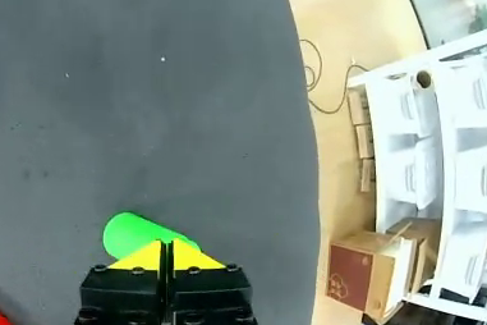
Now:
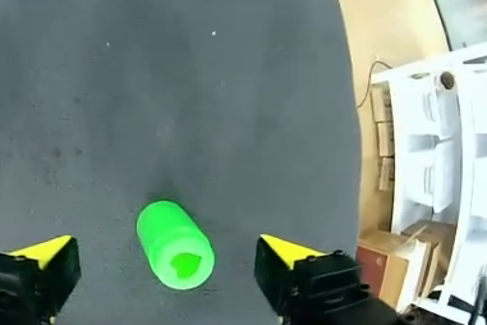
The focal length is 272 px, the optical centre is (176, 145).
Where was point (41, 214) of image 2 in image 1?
[19, 227]
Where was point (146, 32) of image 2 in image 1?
[108, 56]
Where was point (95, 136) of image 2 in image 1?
[64, 154]
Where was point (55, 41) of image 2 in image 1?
[26, 67]
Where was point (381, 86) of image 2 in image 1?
[358, 89]
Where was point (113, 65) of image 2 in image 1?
[78, 88]
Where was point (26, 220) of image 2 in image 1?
[6, 233]
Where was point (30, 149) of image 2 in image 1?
[6, 167]
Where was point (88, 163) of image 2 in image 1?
[59, 179]
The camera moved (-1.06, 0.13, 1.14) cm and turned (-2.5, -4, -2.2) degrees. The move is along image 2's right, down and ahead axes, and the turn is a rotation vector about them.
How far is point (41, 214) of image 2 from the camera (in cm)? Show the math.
In image 1: (19, 227)
Lens distortion: too large to triangulate
Depth by eye: about 12.5 cm
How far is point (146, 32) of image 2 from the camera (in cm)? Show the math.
In image 1: (108, 56)
Lens distortion: too large to triangulate
Depth by eye: about 13.6 cm
